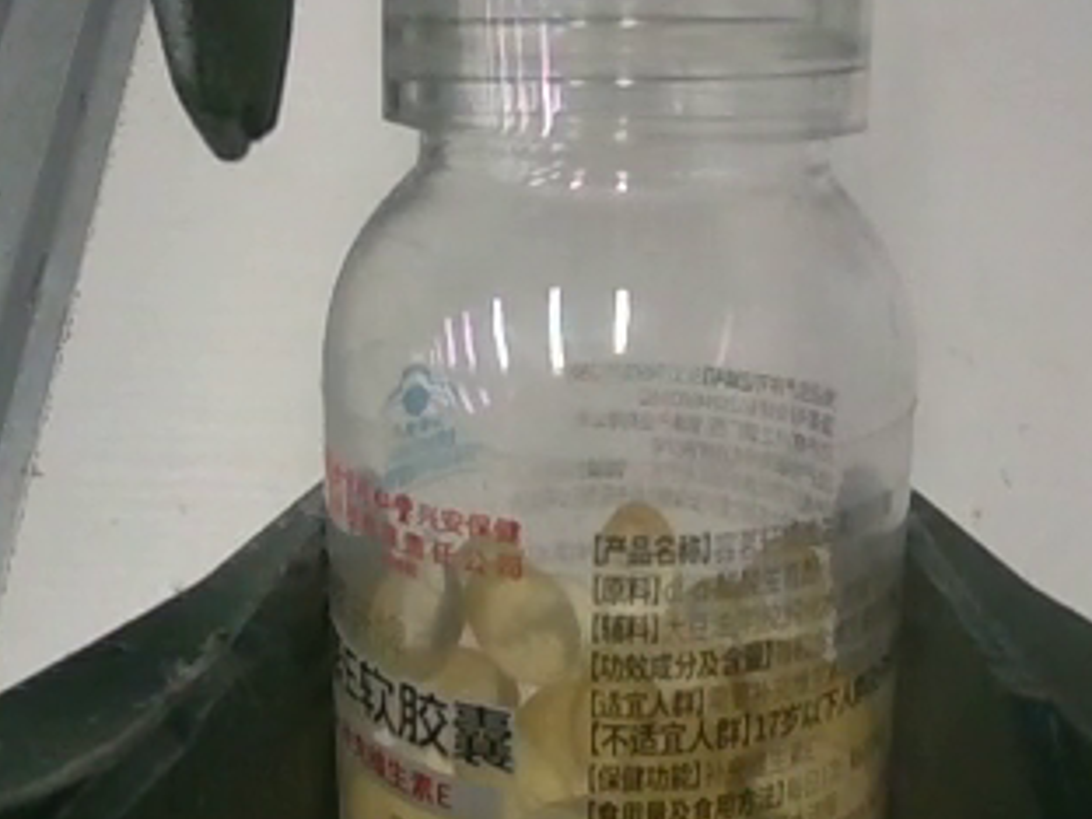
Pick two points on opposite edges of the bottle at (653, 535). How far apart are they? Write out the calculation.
True size: about 4.6 cm
Edges: (330, 535), (901, 535)
Size in the image = 901 - 330 = 571 px
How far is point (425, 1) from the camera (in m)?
0.097
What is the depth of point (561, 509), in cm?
9.6
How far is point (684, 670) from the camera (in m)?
0.099
